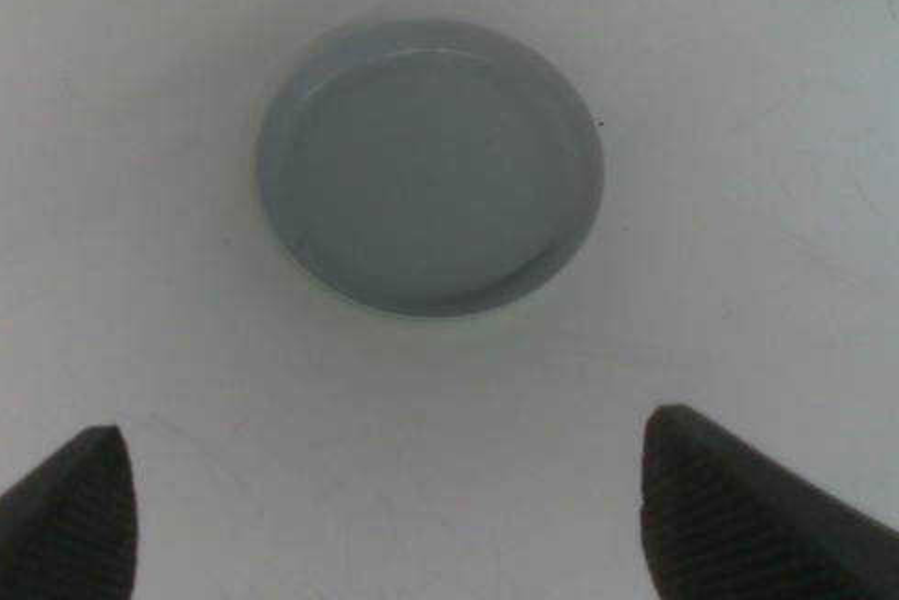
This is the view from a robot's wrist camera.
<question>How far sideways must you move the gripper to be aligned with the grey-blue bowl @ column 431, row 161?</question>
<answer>Around 3.3 cm right.</answer>
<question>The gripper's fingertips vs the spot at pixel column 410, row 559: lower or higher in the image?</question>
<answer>The gripper's fingertips are higher in the image.</answer>
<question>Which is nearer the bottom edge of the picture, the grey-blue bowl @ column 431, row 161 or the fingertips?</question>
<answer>The fingertips are closer to the bottom edge than the grey-blue bowl @ column 431, row 161.</answer>
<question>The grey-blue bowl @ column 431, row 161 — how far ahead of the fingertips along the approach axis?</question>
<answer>Looks like 37.0 cm.</answer>
